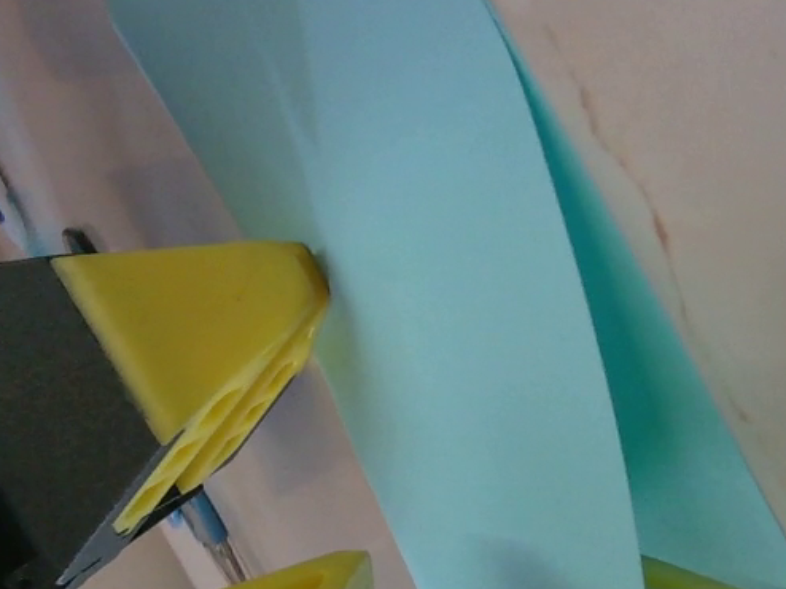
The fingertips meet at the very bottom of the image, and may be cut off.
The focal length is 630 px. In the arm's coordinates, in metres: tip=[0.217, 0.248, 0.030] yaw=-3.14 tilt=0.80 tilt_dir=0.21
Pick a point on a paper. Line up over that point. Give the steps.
Paper: at (349, 110)
Spot straight below the gripper: (554, 522)
Error right in the picture ≈ -0.050 m
Error up in the picture ≈ 0.056 m
Picture right, in the arm's axes = (cos(yaw), sin(yaw)) = (cos(-3.14), sin(-3.14)) = (-1.000, -0.002)
Picture up, in the arm's axes = (-sin(yaw), cos(yaw)) = (0.002, -1.000)
Move = error right * picture right + error up * picture up = -0.050 * (-1.000, -0.002) + 0.056 * (0.002, -1.000) = (0.050, -0.056) m
Target = tip + move = (0.217, 0.248) + (0.050, -0.056) = (0.267, 0.192) m
Distance to move = sqrt(0.050^2 + (-0.056)^2) = 0.075 m
Lined up before the move (within 0.02 m)? 0.075 >= 0.02, so no
